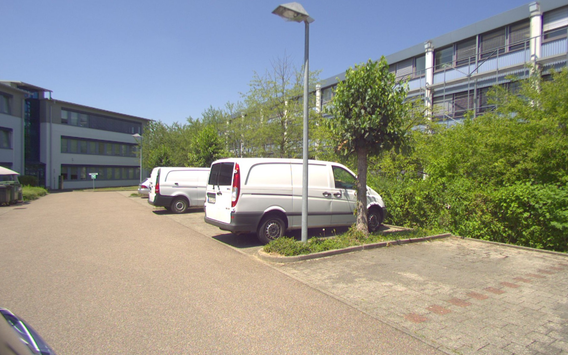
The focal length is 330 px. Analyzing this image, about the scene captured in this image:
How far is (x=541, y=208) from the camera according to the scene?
6.55 m

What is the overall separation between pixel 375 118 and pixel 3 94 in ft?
124

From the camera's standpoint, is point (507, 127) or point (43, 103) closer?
point (507, 127)

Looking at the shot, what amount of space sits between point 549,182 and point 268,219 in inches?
253

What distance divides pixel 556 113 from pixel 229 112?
31.1 m

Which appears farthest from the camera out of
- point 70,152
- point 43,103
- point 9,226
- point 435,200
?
point 70,152

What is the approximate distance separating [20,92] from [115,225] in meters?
31.0

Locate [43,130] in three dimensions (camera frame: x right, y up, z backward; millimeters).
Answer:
(-26644, 5126, -36197)

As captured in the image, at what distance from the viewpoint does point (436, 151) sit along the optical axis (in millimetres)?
10537

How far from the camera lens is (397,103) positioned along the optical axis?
695cm

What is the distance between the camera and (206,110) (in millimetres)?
35372

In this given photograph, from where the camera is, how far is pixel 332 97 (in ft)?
23.1

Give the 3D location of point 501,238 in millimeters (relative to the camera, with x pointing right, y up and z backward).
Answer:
(5009, -1357, -7460)

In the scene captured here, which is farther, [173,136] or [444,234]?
[173,136]

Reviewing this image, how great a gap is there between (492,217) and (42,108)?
4349cm

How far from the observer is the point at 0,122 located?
30.2 m

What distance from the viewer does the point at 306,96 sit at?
612cm

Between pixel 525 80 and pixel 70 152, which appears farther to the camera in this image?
pixel 70 152

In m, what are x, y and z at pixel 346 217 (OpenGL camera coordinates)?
(1.60, -0.99, -8.23)

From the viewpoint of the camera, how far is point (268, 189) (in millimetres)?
6961

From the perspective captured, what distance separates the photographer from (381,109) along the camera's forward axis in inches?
261

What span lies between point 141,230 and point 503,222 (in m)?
9.26

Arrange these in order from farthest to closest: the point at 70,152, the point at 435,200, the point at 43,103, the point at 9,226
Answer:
the point at 70,152 > the point at 43,103 > the point at 9,226 > the point at 435,200
